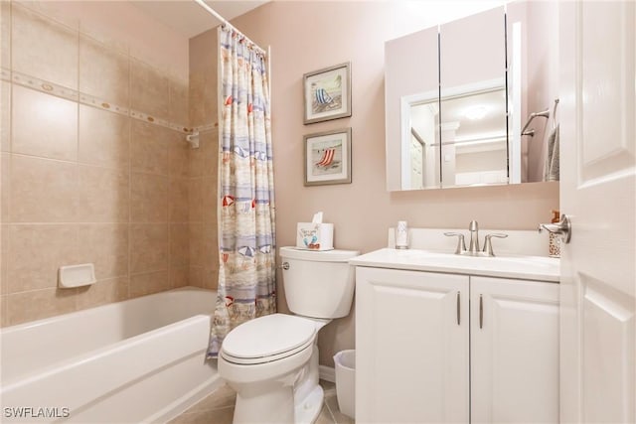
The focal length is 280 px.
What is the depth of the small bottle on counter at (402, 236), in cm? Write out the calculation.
Edge pixels: (402, 220), (402, 249)
True span ~ 14.6 cm
Span in pixels = 249 - 220 = 29 px
Distance = focal length * true span / span in pixels = 280 * 14.6 / 29 = 141.0 cm
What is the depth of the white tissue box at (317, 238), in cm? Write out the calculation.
Edge pixels: (296, 236), (334, 236)
True span ~ 21.4 cm
Span in pixels = 334 - 296 = 38 px
Distance = focal length * true span / span in pixels = 280 * 21.4 / 38 = 157.7 cm
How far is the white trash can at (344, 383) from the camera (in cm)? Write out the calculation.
Edge pixels: (344, 349), (344, 415)
True span ~ 31.7 cm
Span in pixels = 415 - 349 = 66 px
Distance = focal length * true span / span in pixels = 280 * 31.7 / 66 = 134.5 cm
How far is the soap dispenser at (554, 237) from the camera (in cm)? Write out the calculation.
Edge pixels: (554, 210), (554, 256)
True span ~ 18.4 cm
Span in pixels = 256 - 210 = 46 px
Distance = focal length * true span / span in pixels = 280 * 18.4 / 46 = 112.0 cm
